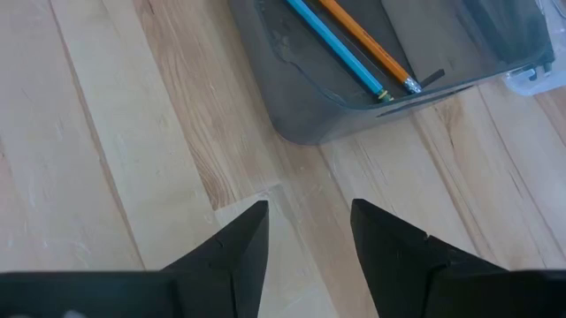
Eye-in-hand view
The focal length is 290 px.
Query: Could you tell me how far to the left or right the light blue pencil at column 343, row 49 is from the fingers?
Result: That's 3.3cm to the right.
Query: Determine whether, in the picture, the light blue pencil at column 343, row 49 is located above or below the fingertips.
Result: The light blue pencil at column 343, row 49 appears above the fingertips in the picture.
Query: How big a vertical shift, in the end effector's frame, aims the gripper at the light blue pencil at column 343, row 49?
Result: Approximately 5.8cm up.
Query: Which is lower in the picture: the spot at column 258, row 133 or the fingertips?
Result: In the picture, the fingertips appear lower than the spot at column 258, row 133.
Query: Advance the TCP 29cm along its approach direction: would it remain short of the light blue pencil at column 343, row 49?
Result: No.
